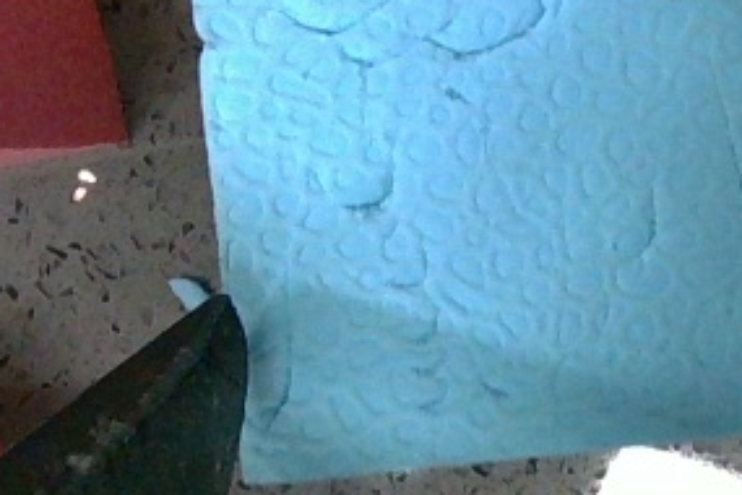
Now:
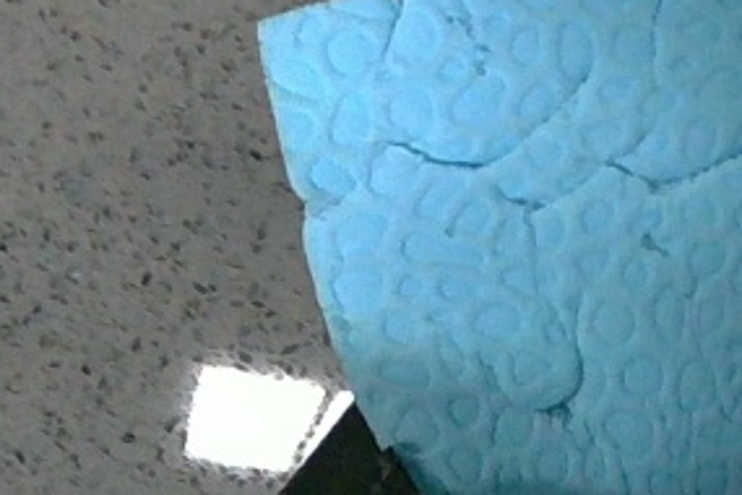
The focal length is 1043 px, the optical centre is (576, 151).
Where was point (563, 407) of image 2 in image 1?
moved
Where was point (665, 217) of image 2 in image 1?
moved
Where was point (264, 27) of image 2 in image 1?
moved
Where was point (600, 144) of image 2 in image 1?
moved
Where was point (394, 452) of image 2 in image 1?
on the gripper
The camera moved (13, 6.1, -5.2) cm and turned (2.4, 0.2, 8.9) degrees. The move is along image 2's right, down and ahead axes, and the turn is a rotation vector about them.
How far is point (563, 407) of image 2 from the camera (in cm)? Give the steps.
Same point in image 1: it moved, so can't triangulate
Estimated depth ≈ 7.6 cm
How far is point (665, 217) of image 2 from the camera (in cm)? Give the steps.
Same point in image 1: it moved, so can't triangulate
Estimated depth ≈ 7.5 cm
